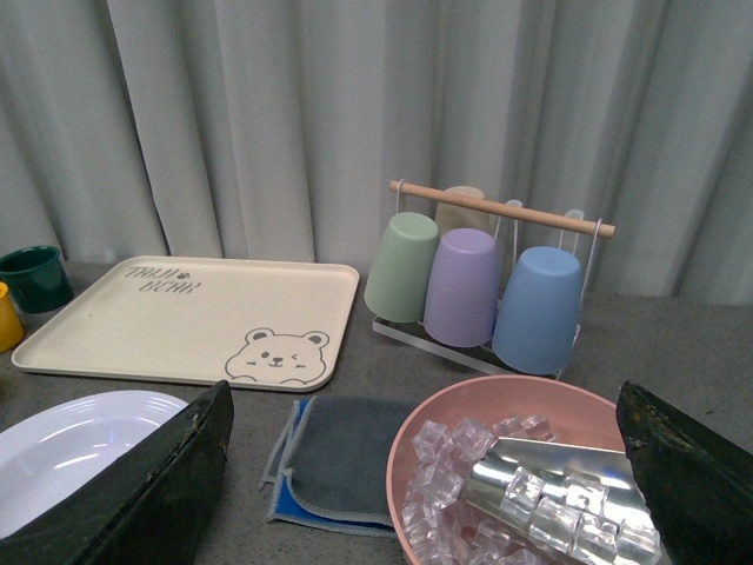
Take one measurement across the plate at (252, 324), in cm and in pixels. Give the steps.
Physical span ≈ 38.1 cm
Edge pixels: (59, 312), (343, 329)
Apparent span = √((343 - 59)² + (329 - 312)²) = 285 px
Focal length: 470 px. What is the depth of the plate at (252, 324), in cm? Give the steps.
Distance from the camera = focal length × physical span / apparent span = 470 × 38.1 / 285 = 62.8 cm
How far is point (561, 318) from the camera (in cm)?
42.0
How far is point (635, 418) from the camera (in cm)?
9.3
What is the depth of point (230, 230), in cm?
72.1
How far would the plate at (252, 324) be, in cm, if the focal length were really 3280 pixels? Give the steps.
Distance from the camera = focal length × physical span / apparent span = 3280 × 38.1 / 285 = 438.5 cm
